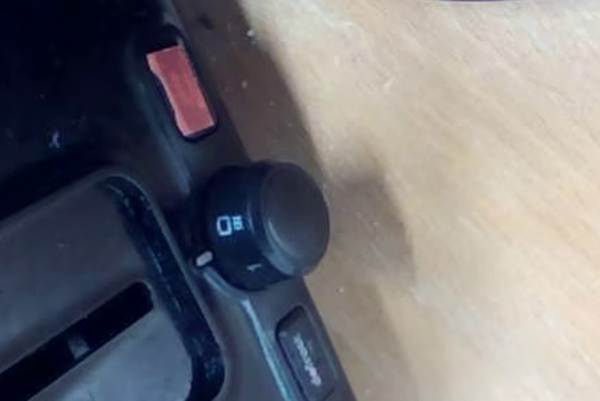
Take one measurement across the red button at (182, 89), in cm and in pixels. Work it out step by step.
True size ≈ 2.6 cm
Edges: (162, 48), (203, 133)
Size in pixels = √((203 − 162)² + (133 − 48)²) = 94 px
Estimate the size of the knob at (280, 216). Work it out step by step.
True size ≈ 3.7 cm
Edges: (206, 240), (325, 203)
Size in pixels = √((325 − 206)² + (240 − 203)²) = 125 px
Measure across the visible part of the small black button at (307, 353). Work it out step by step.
True size ≈ 3.0 cm
Edges: (288, 315), (328, 395)
Size in pixels = √((328 − 288)² + (395 − 315)²) = 89 px
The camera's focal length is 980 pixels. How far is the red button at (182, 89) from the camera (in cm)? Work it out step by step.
Depth = focal length × true size ÷ size in pixels = 980 × 2.6 ÷ 94 = 27.1 cm
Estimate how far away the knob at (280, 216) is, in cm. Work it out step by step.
Depth = focal length × true size ÷ size in pixels = 980 × 3.7 ÷ 125 = 29.0 cm
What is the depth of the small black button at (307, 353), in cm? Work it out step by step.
Depth = focal length × true size ÷ size in pixels = 980 × 3.0 ÷ 89 = 33.0 cm
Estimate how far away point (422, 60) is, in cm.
29.9
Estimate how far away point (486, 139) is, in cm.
29.9
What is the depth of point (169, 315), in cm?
27.1
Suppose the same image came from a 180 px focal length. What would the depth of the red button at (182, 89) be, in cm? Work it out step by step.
Depth = focal length × true size ÷ size in pixels = 180 × 2.6 ÷ 94 = 5.0 cm
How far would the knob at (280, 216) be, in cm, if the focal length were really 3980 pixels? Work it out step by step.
Depth = focal length × true size ÷ size in pixels = 3980 × 3.7 ÷ 125 = 117.8 cm
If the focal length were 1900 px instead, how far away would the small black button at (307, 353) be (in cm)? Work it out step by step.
Depth = focal length × true size ÷ size in pixels = 1900 × 3.0 ÷ 89 = 64.0 cm
